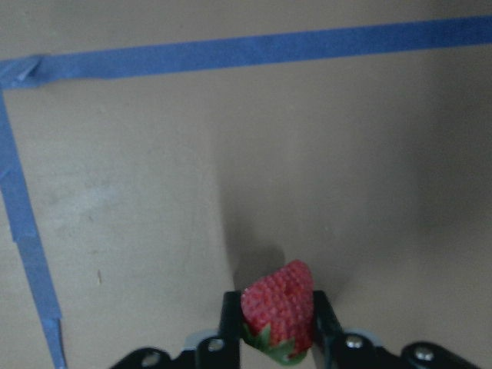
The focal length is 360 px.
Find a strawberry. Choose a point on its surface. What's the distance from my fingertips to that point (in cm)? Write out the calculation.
Where the fingertips would meet: at (274, 314), depth ≈ 16.0 cm
Strawberry: at (277, 307), depth ≈ 13.1 cm
Ahead = object depth - fingertip depth = 13.1 - 16.0 = -2.9 cm
Right of the fingertips ≈ -0.1 cm
Down from the fingertips ≈ -1.3 cm
Total distance = √(ahead² + right² + down²) = √((-2.9)² + (-0.1)² + (-1.3)²) = 3.2 cm
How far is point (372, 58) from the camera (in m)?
0.13
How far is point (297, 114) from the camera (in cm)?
13.7
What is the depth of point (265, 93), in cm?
13.4
